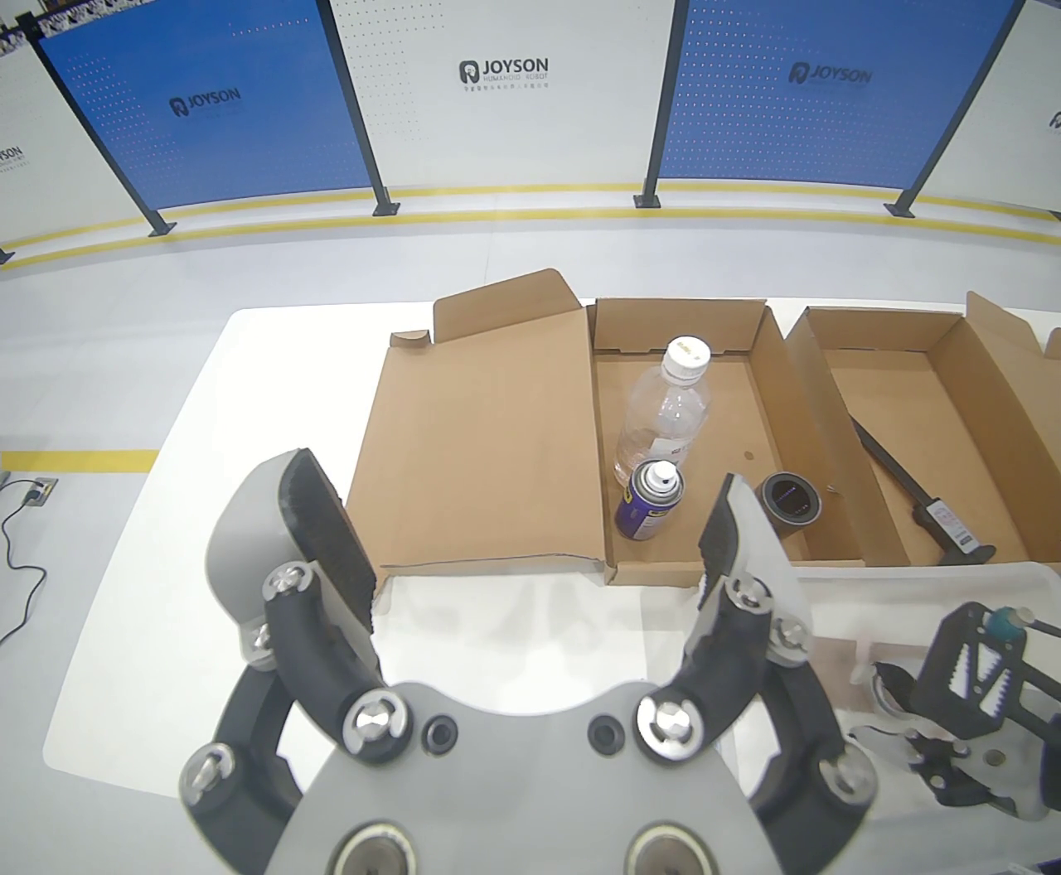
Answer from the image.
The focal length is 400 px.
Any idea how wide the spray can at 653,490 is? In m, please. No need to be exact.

0.04 metres

